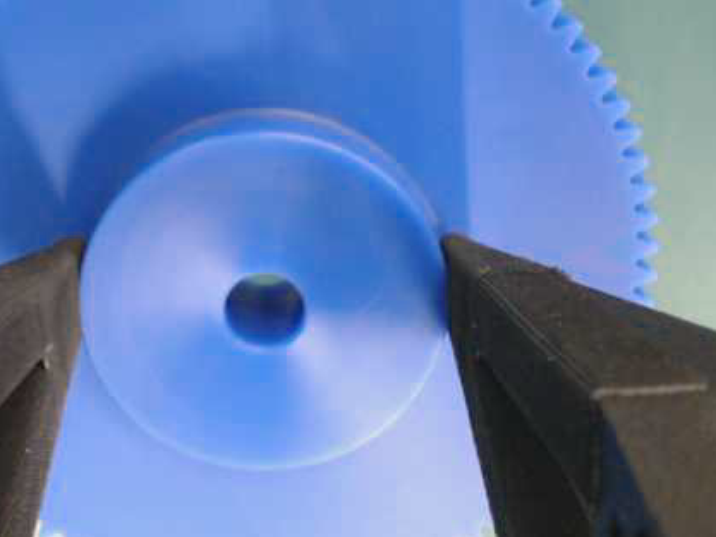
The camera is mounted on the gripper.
<question>Does pixel (467, 349) lie beyond 24cm of the camera? Yes or no?</question>
<answer>No</answer>
<question>Does pixel (636, 35) lie beyond 10cm of the camera? Yes or no?</question>
<answer>Yes</answer>
<question>Does pixel (546, 484) lie beyond 6cm of the camera? Yes or no?</question>
<answer>Yes</answer>
<question>Does pixel (670, 371) lie beyond 4cm of the camera? Yes or no?</question>
<answer>Yes</answer>
